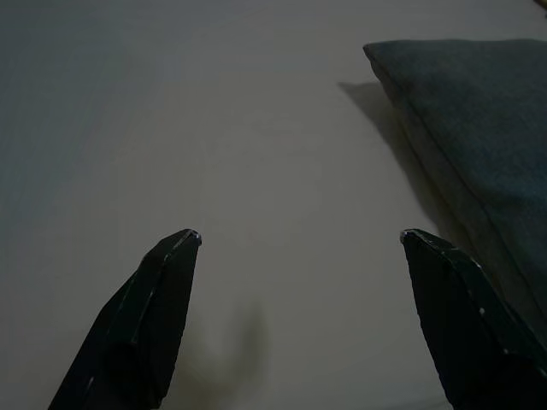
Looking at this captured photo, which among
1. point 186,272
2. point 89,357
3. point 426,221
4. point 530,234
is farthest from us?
point 426,221

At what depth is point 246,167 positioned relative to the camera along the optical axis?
444mm

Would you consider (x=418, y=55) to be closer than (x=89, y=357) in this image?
No

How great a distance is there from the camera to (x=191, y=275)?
0.106 metres

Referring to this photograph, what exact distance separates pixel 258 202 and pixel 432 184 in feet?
0.693

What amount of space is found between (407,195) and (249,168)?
0.194 metres

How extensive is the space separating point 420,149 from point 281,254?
19.3 centimetres

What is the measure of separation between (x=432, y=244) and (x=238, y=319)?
10.60 inches

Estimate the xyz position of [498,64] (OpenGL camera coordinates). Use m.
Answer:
(0.241, 0.152, -0.376)

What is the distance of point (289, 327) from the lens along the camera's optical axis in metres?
0.325

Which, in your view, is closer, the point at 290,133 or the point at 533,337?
the point at 533,337

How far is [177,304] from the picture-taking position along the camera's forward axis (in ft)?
0.294

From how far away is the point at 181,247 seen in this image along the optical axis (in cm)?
9.4

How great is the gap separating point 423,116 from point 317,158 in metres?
0.136

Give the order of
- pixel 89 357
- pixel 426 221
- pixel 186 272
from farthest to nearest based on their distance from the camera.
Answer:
pixel 426 221 → pixel 186 272 → pixel 89 357

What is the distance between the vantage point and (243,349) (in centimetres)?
31.6

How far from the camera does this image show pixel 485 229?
31.4 centimetres

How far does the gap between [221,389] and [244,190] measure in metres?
0.215

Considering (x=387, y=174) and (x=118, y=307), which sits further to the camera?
(x=387, y=174)

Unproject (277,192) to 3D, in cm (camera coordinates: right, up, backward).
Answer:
(0.1, 1.4, -41.8)

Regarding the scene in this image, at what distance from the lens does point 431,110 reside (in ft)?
1.198

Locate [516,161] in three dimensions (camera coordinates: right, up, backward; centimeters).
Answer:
(21.3, 3.8, -30.7)

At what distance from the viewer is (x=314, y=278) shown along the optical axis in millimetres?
352
